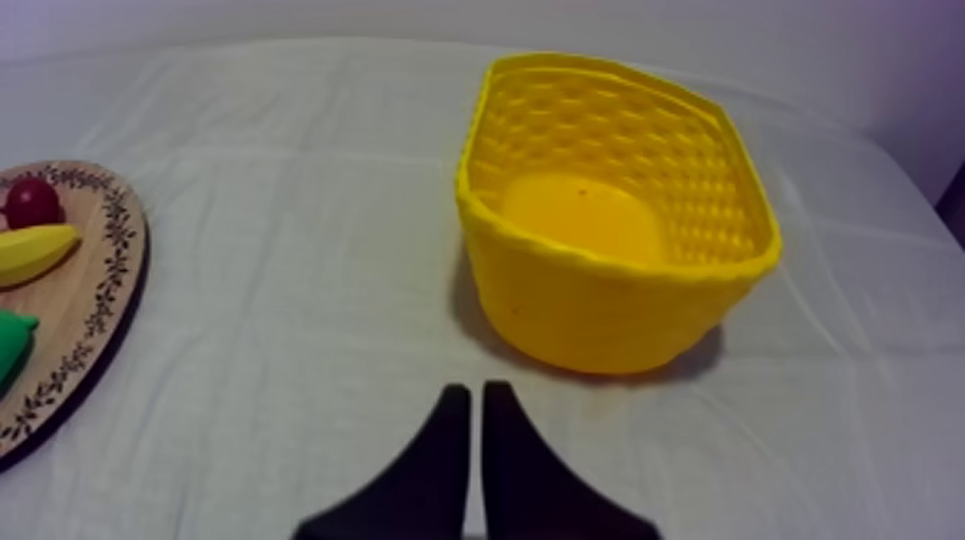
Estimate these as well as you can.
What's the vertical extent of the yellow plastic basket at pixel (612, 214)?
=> 10.2 centimetres
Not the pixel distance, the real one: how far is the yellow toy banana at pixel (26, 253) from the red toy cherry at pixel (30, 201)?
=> 4.6 centimetres
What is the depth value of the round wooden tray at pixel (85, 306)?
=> 27.7 centimetres
